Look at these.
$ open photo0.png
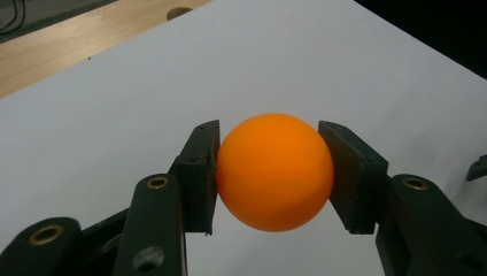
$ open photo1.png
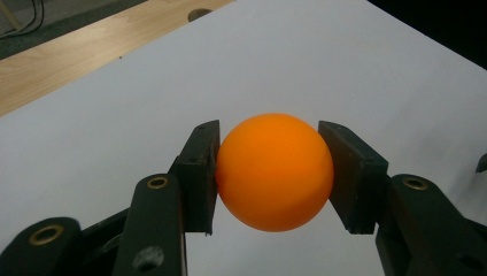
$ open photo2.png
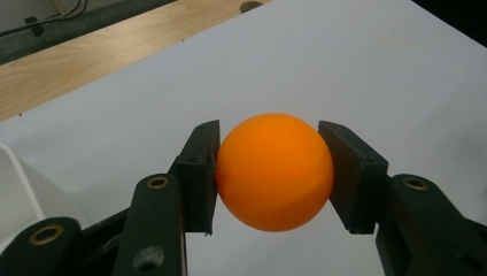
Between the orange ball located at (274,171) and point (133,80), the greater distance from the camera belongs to point (133,80).
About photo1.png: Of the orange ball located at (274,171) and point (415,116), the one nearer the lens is the orange ball located at (274,171).
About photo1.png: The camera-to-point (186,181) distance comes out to 7.6 centimetres.
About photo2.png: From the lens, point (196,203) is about 7.7 centimetres away.
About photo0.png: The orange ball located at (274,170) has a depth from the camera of 7.8 centimetres.
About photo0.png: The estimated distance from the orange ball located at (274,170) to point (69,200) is 20.7 centimetres.
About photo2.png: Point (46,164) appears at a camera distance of 24.2 centimetres.
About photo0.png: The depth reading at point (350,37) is 37.2 centimetres.
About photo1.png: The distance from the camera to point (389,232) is 7.1 centimetres.
